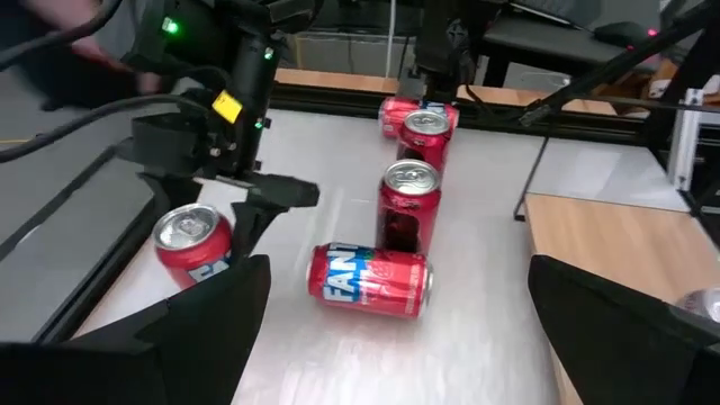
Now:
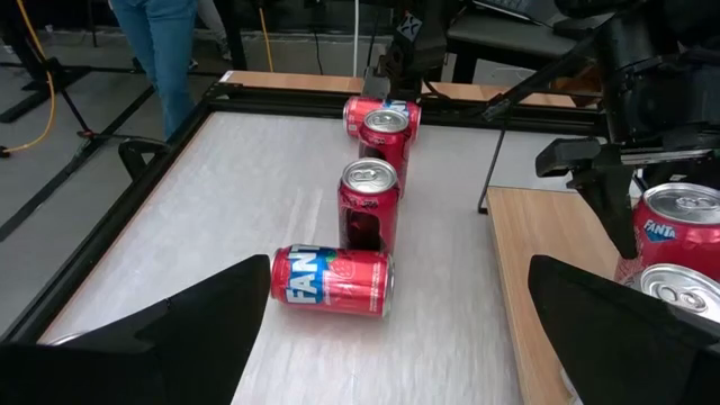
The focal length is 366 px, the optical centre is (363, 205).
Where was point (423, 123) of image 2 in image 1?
[460, 126]
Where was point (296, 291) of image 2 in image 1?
[333, 289]
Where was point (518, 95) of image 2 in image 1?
[558, 100]
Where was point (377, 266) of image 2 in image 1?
[415, 268]
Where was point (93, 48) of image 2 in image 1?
hidden
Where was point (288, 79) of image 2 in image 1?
[323, 77]
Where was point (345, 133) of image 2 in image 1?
[381, 133]
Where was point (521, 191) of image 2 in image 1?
[562, 200]
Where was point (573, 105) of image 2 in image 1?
[613, 112]
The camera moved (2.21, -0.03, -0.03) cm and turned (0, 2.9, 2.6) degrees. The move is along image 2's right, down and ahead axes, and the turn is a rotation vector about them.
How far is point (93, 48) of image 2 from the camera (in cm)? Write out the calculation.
In image 1: hidden, so can't triangulate
Depth ~ 285.8 cm
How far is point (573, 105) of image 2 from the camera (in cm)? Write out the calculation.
In image 1: (613, 112)
Lens distortion: small
Without the rotation = (613, 112) rotated by (0, -2.9, -2.6) degrees = (582, 104)
Disparity in x = 582 - 573 = 9 px, too small to triangulate
Depth ~ 71.2 cm
